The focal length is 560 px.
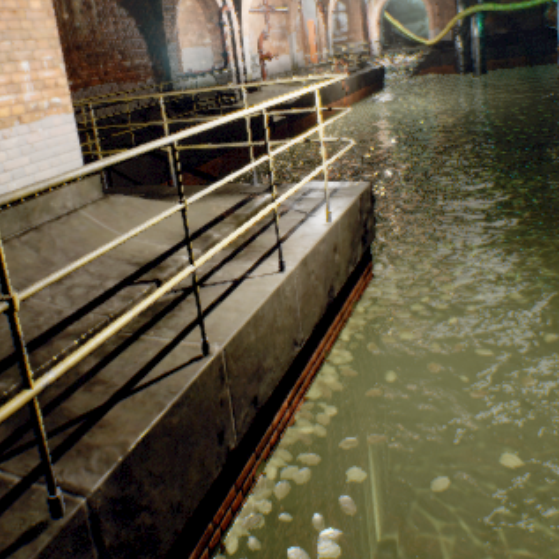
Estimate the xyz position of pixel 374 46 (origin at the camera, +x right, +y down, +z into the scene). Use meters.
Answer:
(6.23, -15.40, 35.80)

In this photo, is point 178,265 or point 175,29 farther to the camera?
point 175,29

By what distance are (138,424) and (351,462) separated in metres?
4.08

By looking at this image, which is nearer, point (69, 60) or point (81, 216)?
point (81, 216)

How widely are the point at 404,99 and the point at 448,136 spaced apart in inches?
143

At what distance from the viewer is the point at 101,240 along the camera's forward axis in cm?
493

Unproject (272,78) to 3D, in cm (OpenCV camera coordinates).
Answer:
(-30, -807, 2156)

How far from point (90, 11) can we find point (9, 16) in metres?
8.82

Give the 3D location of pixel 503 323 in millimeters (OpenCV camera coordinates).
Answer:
(5096, 853, 14175)

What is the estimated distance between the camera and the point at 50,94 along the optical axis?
16.1 ft

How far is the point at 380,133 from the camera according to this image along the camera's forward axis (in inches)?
1154

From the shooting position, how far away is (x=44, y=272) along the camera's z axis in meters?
4.34

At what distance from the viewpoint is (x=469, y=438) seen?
421 inches

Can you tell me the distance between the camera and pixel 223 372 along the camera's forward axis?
3.56 metres

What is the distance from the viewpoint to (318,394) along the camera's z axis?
5.15 metres

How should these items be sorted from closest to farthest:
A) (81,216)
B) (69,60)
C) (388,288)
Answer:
(81,216) < (388,288) < (69,60)

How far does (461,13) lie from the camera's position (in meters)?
30.6

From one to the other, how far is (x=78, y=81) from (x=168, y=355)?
34.3 feet

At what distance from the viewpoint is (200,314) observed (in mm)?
3359

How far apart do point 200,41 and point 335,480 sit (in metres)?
17.3

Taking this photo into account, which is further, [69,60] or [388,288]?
[69,60]

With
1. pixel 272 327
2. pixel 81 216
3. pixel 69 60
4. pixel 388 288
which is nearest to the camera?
pixel 272 327

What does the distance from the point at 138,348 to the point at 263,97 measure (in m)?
16.7
